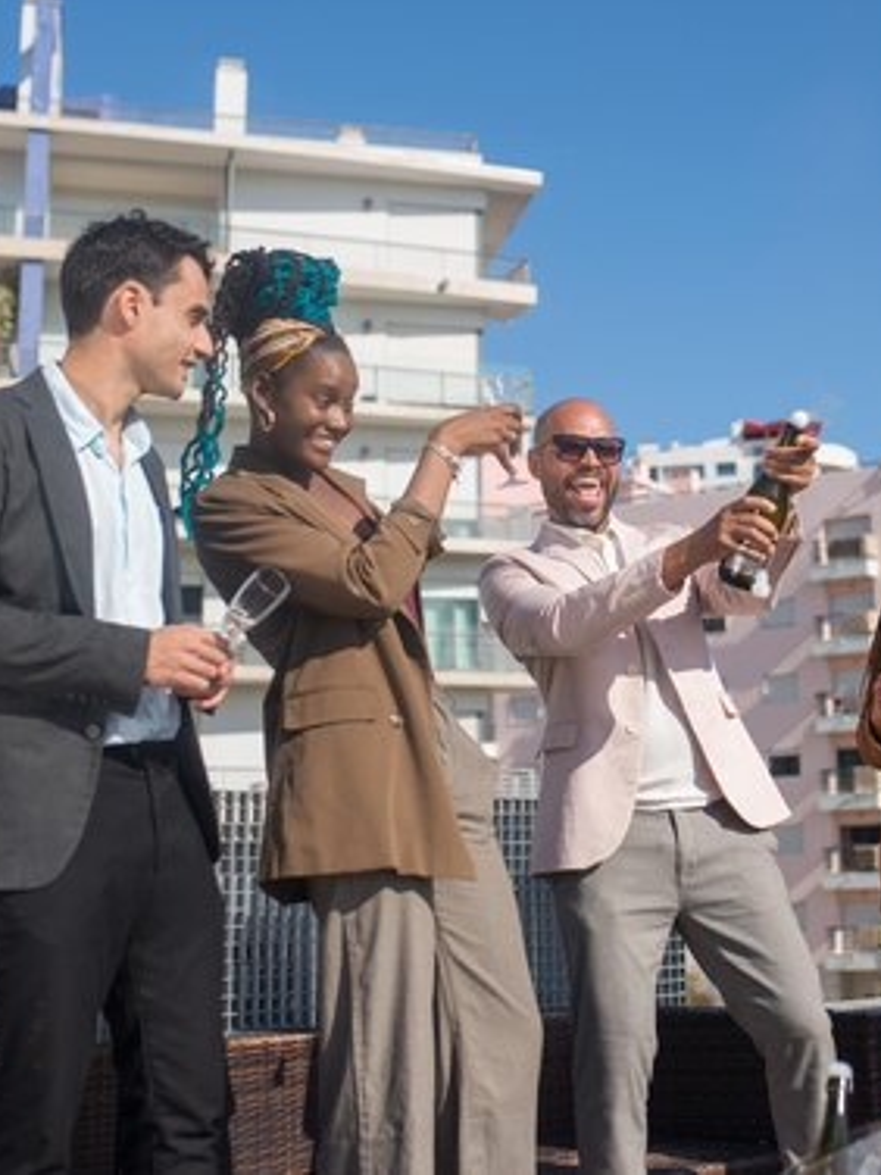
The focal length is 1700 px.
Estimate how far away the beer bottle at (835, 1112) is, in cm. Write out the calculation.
Opposite edges: (842, 1060), (833, 1151)
True size ≈ 11.1 cm
Size in the image = sqrt((842 - 833)^2 + (1151 - 1060)^2) = 91 px
Distance from the camera = focal length * true size / size in the image = 1700 * 11.1 / 91 = 207.4 cm
